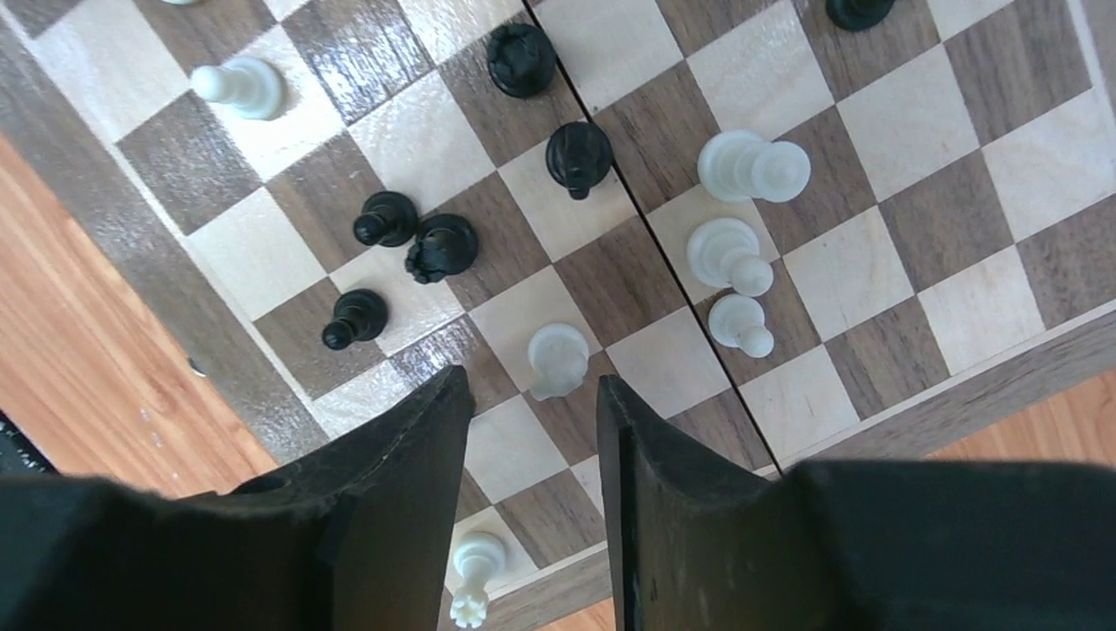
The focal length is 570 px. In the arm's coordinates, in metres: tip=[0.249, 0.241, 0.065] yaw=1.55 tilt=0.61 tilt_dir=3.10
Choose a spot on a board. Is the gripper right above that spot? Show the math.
Board: at (895, 125)
Going straight down, the gripper lands at: (532, 355)
Offset right in the image ≈ 0.100 m
Offset up in the image ≈ 0.063 m
Image right, in the arm's axes = (cos(yaw), sin(yaw)) = (cos(1.55), sin(1.55)) = (0.021, 1.000)
Image up, in the arm's axes = (-sin(yaw), cos(yaw)) = (-1.000, 0.021)
Move = offset right * image right + offset up * image up = 0.100 * (0.021, 1.000) + 0.063 * (-1.000, 0.021) = (-0.061, 0.101) m
Goal = tip + move = (0.249, 0.241) + (-0.061, 0.101) = (0.188, 0.342) m
Distance to move = sqrt((-0.061)^2 + 0.101^2) = 0.118 m
Lined up (within 0.02 m)? 0.118 >= 0.02, so no
